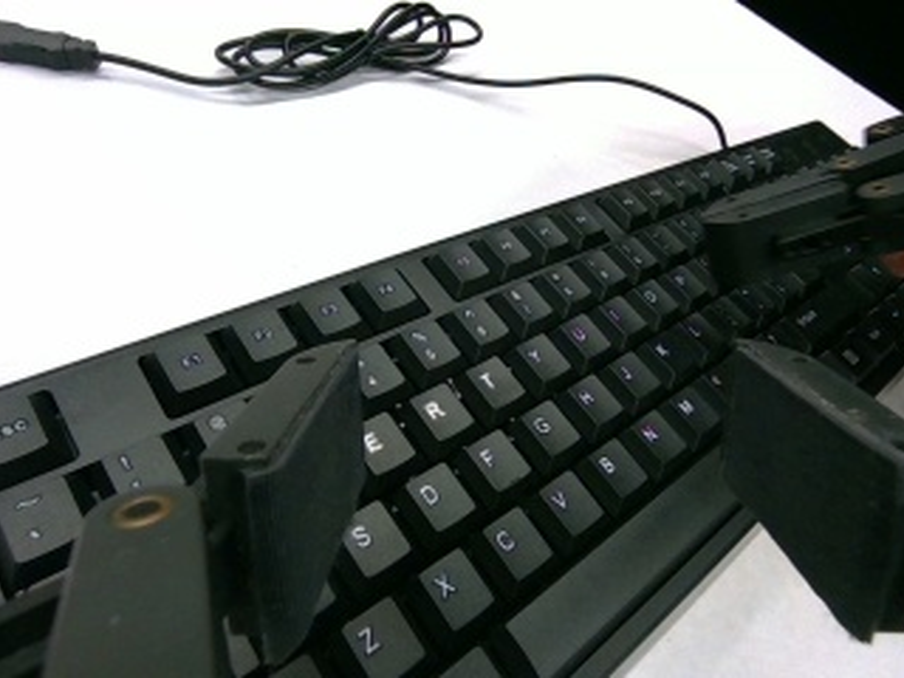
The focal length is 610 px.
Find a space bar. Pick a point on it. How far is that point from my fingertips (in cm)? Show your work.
Where the fingertips would meet: at (553, 374), depth ≈ 11.2 cm
Space bar: at (569, 617), depth ≈ 13.6 cm
Forward = object depth − fingertip depth = 13.6 − 11.2 = 2.4 cm
Right of the fingertips ≈ 0.6 cm
Down from the fingertips ≈ 5.6 cm
Total distance = √(forward² + right² + down²) = √(2.4² + 0.6² + 5.6²) = 6.1 cm
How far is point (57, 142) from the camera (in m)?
0.203
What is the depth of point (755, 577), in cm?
17.8
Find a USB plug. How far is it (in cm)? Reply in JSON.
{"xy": [4, 40], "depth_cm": 21.6}
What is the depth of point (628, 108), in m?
0.345
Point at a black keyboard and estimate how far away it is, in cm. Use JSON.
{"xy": [543, 329], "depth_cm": 18.9}
